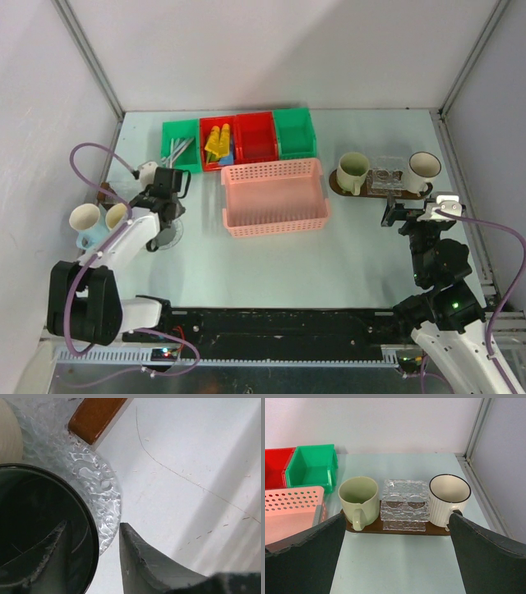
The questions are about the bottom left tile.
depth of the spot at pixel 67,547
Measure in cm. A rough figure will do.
It's about 13 cm away.
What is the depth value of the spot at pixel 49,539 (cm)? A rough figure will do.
I'd say 11 cm.
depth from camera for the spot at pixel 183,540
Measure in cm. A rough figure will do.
Somewhere near 24 cm.
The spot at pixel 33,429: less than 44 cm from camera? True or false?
true
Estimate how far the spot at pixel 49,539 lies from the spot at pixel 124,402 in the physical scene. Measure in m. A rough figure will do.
Around 0.08 m, point to point.
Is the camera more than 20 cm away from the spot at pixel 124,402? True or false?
false
